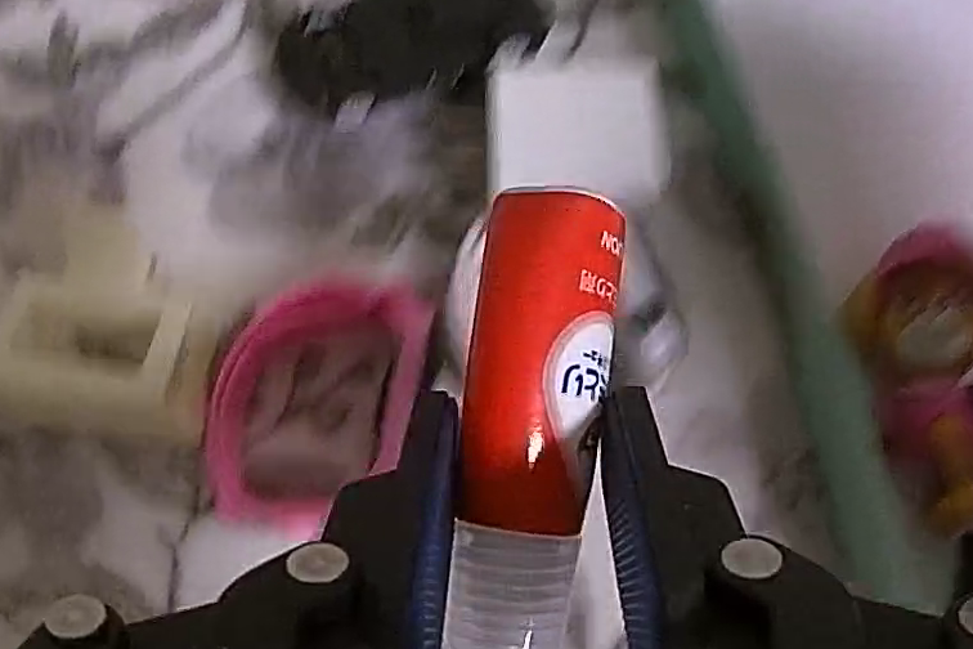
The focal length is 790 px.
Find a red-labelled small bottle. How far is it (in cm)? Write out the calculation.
Position in the image: (556, 246)
Edge pixels: (462, 422), (591, 440)
Size in pixels = sqrt((591 - 462)**2 + (440 - 422)**2) = 130 px
True size ~ 1.9 cm
Depth = focal length * true size / size in pixels = 790 * 1.9 / 130 = 11.5 cm
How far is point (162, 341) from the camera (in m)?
0.162
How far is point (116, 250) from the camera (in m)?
0.170
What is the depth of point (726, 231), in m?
0.215
